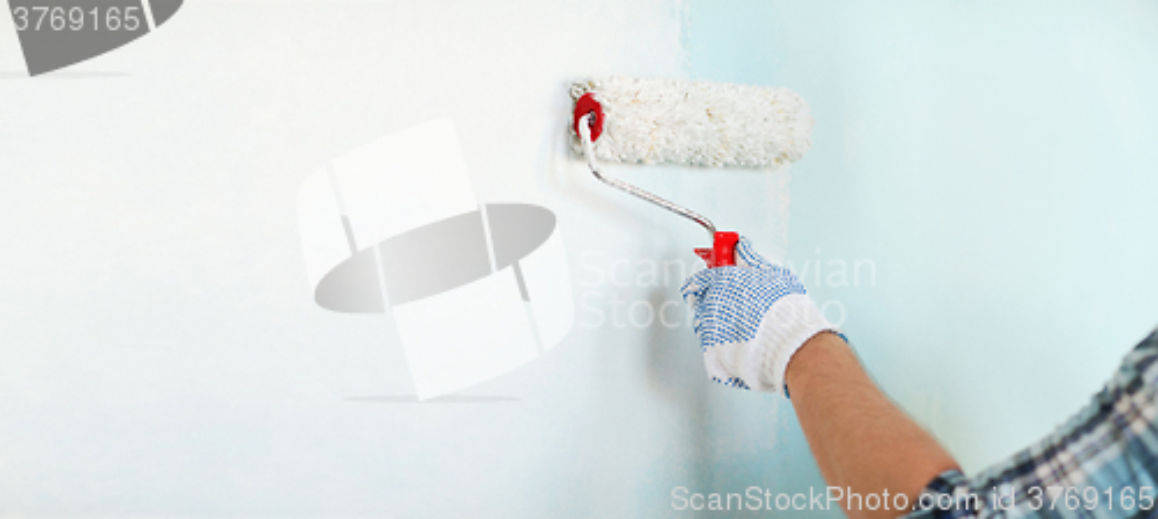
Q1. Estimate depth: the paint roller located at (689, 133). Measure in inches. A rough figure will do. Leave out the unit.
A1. 28

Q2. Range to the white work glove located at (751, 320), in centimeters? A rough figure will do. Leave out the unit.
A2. 66

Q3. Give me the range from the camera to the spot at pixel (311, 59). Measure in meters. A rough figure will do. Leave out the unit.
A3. 0.65

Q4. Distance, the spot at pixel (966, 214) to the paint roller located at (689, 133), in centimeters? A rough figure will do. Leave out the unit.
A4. 36

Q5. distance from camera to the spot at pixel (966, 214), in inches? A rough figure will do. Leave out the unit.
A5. 33

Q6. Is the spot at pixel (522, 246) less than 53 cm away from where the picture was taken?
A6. nope

